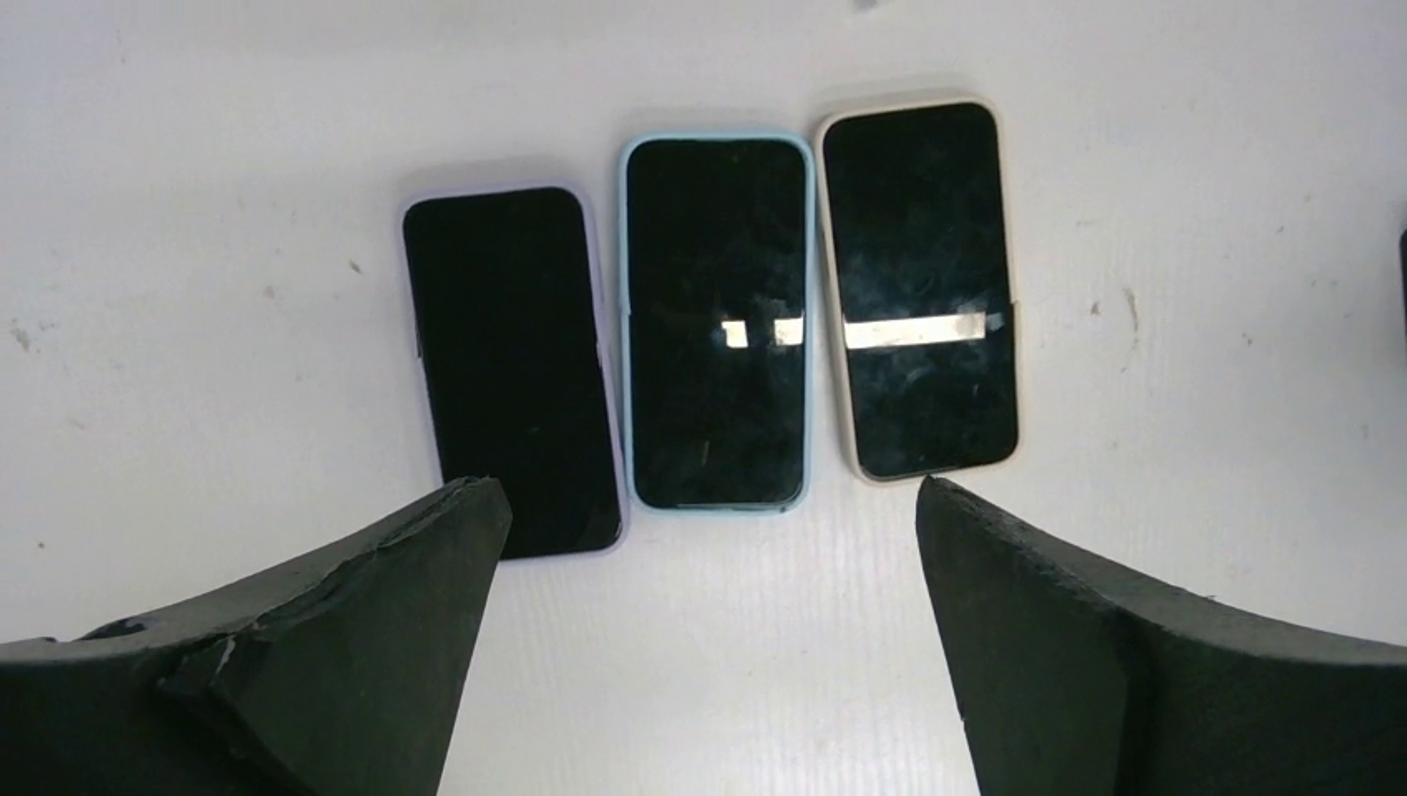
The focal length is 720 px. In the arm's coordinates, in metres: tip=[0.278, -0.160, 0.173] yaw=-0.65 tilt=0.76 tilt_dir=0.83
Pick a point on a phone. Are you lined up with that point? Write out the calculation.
Phone: at (715, 186)
Where the gripper would land if lowered straight down: (682, 409)
Gap right in the picture ≈ 0.012 m
Gap up in the picture ≈ 0.086 m
Picture right, in the arm's axes = (cos(yaw), sin(yaw)) = (cos(-0.65), sin(-0.65)) = (0.796, -0.605)
Picture up, in the arm's axes = (-sin(yaw), cos(yaw)) = (0.605, 0.796)
Move = gap right × picture right + gap up × picture up = 0.012 × (0.796, -0.605) + 0.086 × (0.605, 0.796) = (0.062, 0.061) m
Goal = tip + move = (0.278, -0.160) + (0.062, 0.061) = (0.340, -0.099) m
Length of the move = √(0.062² + 0.061²) = 0.087 m
Lined up (within 0.02 m)? 0.087 ≥ 0.02, so no
